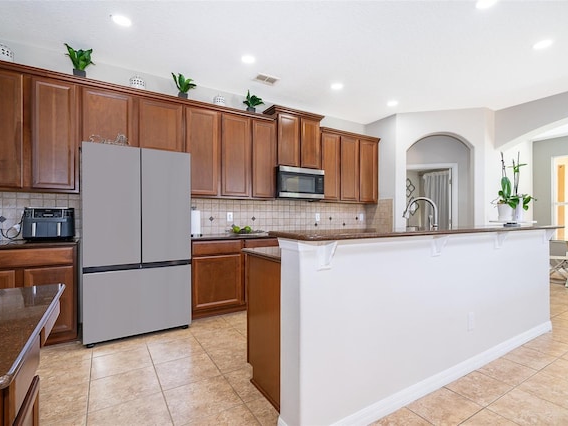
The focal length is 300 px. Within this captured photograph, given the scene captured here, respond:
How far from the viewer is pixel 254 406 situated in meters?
1.89

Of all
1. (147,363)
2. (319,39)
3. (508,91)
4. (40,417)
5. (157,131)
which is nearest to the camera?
(40,417)

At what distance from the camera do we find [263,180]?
13.7 ft

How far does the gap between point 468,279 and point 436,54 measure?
7.89ft

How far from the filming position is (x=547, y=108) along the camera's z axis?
434 cm

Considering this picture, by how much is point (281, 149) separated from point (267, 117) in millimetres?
469

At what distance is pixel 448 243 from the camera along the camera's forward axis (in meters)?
2.12

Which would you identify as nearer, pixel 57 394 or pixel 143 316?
pixel 57 394

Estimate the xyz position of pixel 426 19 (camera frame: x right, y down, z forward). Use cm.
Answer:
(125, -170, 260)

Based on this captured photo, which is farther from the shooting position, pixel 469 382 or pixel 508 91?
pixel 508 91

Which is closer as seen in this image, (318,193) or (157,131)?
(157,131)

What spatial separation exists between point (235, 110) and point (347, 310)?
3099 millimetres

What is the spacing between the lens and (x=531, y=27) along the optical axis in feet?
8.82

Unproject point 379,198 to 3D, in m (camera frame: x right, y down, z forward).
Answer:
(1.71, -0.26, 5.34)

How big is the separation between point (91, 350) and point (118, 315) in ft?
1.09

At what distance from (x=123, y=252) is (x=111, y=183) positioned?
652 millimetres

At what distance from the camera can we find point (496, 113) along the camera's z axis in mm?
4895

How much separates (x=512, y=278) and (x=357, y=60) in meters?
2.69

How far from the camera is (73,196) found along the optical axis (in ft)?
10.9

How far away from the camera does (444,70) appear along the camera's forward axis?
3521 mm

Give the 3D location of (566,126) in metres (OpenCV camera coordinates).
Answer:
(5.66, -1.73, 5.80)

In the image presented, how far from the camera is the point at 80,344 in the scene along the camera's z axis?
285 cm

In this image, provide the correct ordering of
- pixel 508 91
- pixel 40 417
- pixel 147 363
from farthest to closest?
pixel 508 91 → pixel 147 363 → pixel 40 417
